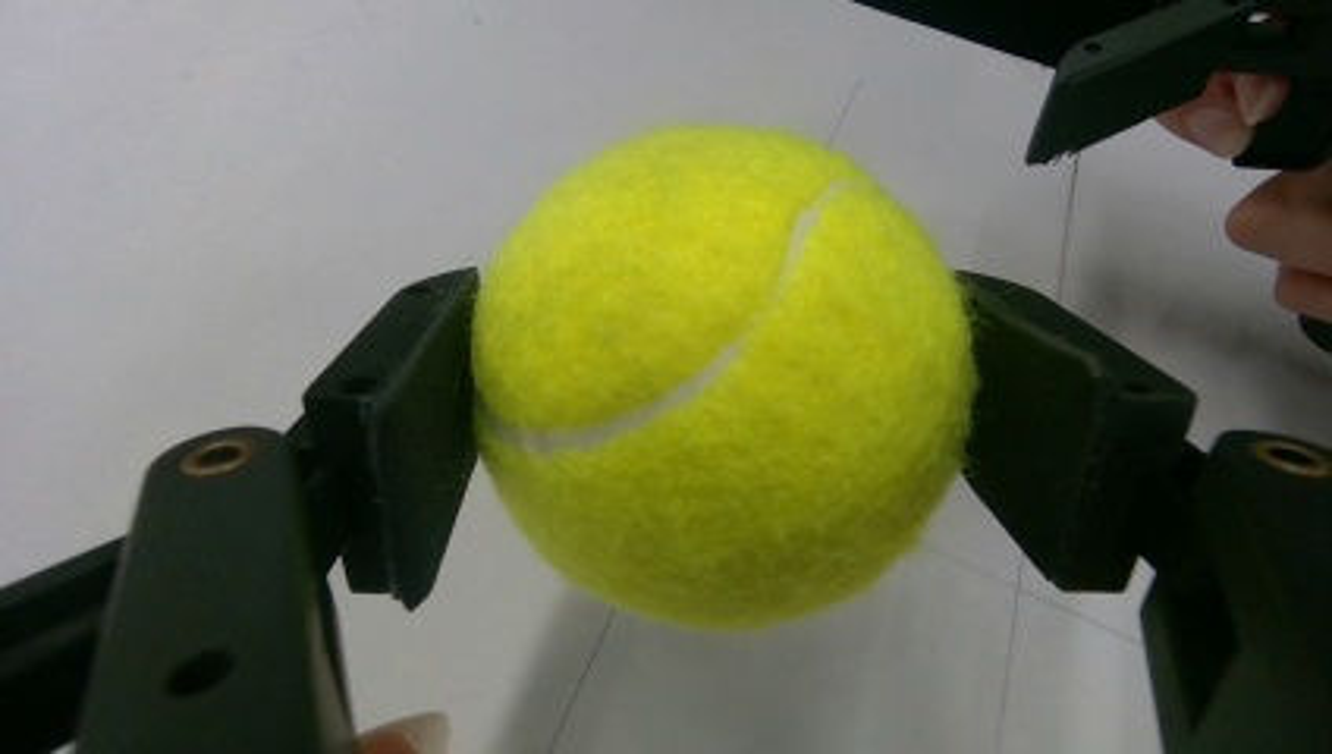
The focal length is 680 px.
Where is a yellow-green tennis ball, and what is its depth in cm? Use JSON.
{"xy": [724, 369], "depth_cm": 5.9}
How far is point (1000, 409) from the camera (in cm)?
8.6
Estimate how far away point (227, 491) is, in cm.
6.7
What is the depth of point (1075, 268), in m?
0.24
